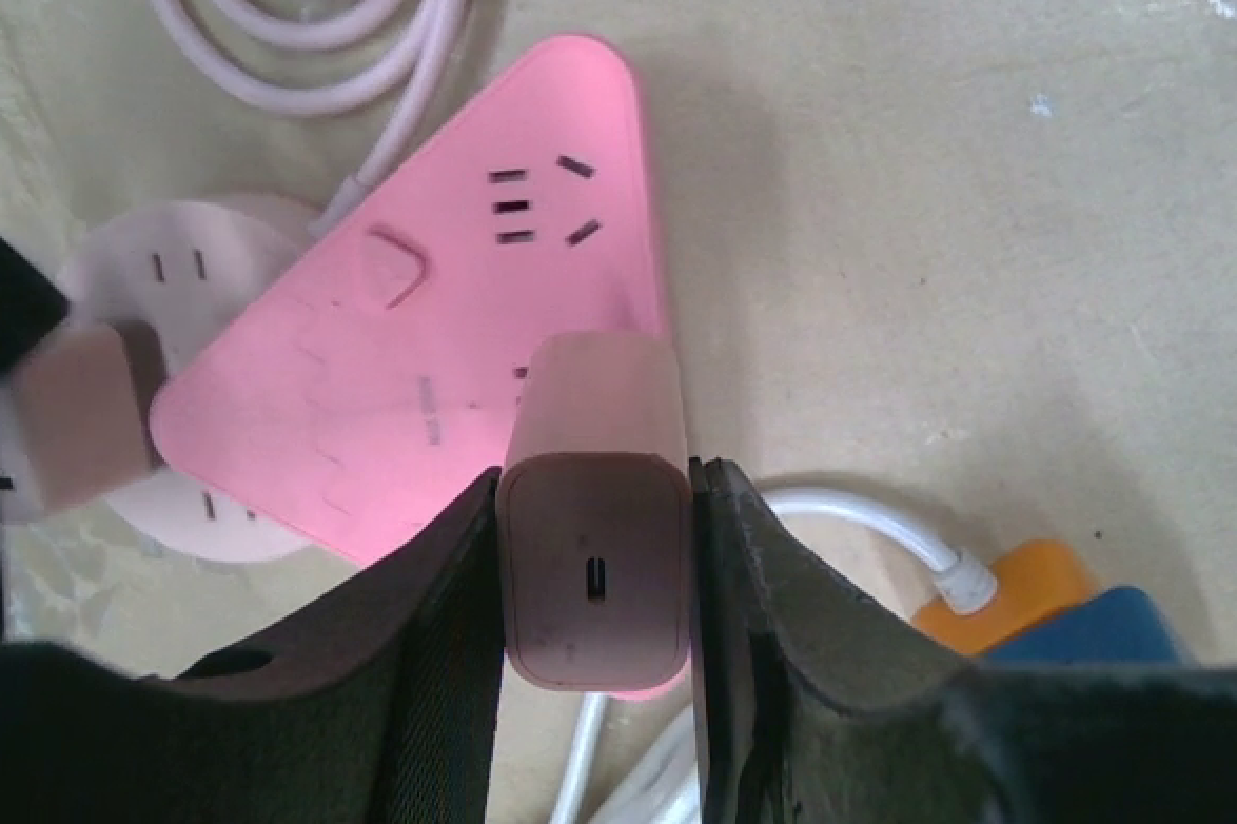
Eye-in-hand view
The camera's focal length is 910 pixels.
<question>Looking at this picture, how long is the plug seen at [593, 494]?</question>
<answer>0.056 m</answer>
<question>Please check if the plug seen at [593, 494]'s width goes beyond 0.04 m. Yes or no?</question>
<answer>no</answer>
<question>How far is the plug seen at [593, 494] from me, looking through this camera?</question>
<answer>0.120 m</answer>
